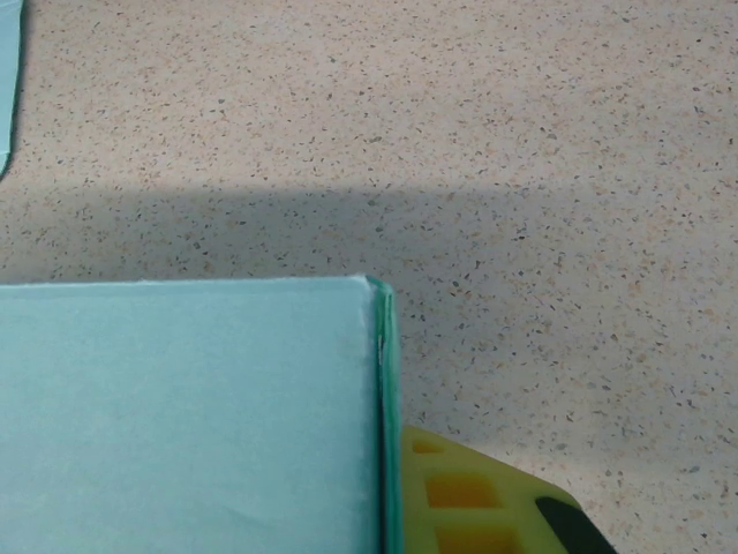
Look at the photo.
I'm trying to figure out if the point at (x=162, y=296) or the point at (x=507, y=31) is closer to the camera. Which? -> The point at (x=162, y=296)
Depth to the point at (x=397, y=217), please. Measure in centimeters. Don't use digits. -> Twenty-five centimetres
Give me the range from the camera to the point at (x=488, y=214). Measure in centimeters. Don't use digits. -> Twenty-four centimetres
